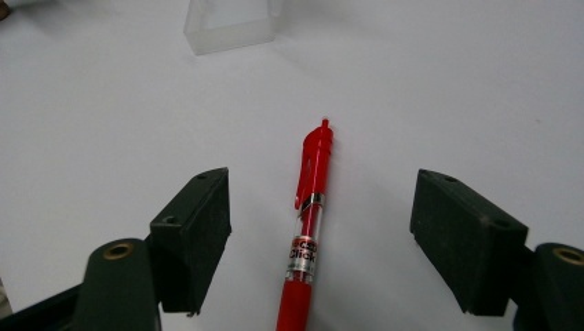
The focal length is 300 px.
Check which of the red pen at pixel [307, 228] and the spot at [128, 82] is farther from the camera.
The spot at [128, 82].
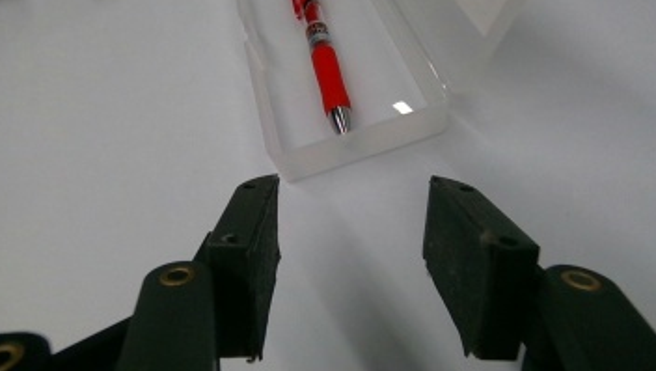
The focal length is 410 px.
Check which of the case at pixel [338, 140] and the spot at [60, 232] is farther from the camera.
The spot at [60, 232].
